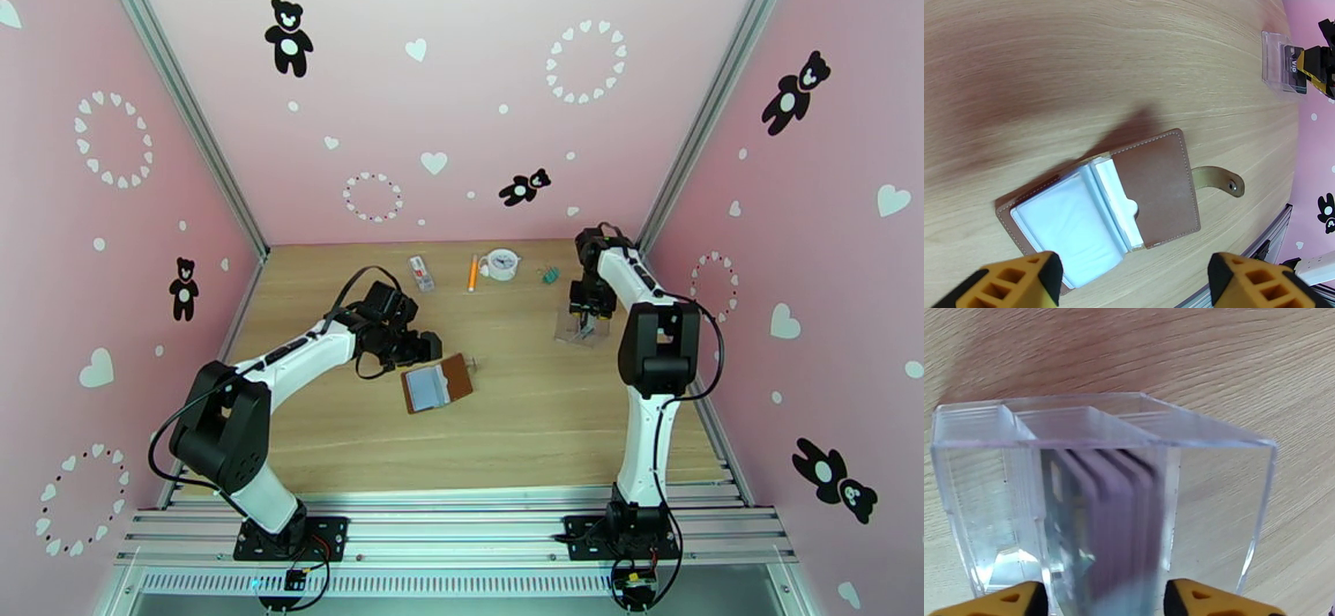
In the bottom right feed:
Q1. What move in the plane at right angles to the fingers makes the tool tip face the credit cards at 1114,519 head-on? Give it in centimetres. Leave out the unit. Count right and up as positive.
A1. (0.1, 3.3)

